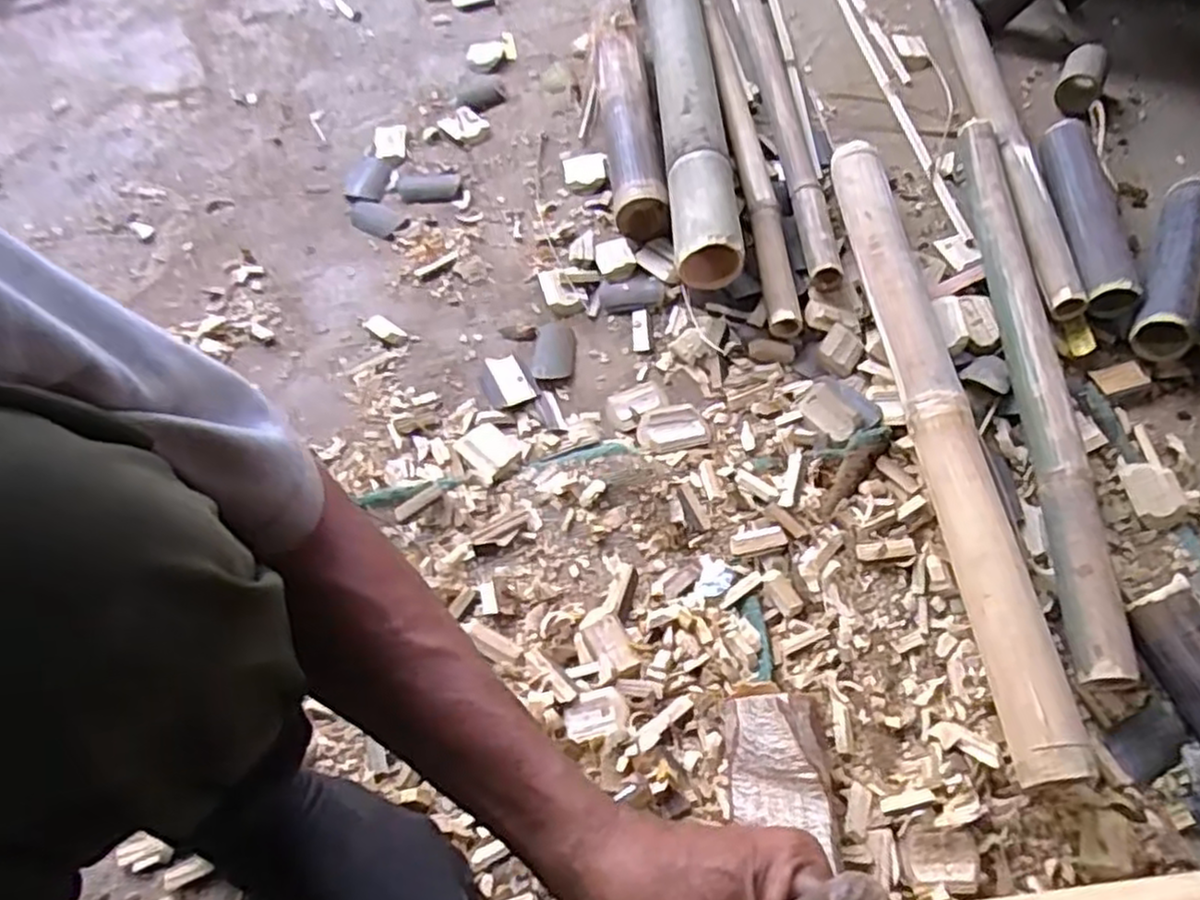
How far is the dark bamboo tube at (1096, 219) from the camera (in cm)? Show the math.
Endpoints: (1057, 121), (1125, 315)
Real size ≈ 23.1 cm
Apparent size = √((1125 - 1057)² + (315 - 121)²) = 206 px
Focal length ≈ 740 px
Depth = focal length × real size / apparent size = 740 × 23.1 / 206 = 83.0 cm
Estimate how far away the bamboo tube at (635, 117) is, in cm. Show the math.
Endpoints: (613, 15), (648, 243)
Real size ≈ 28.1 cm
Apparent size = √((648 - 613)² + (243 - 15)²) = 231 px
Depth = focal length × real size / apparent size = 740 × 28.1 / 231 = 90.0 cm
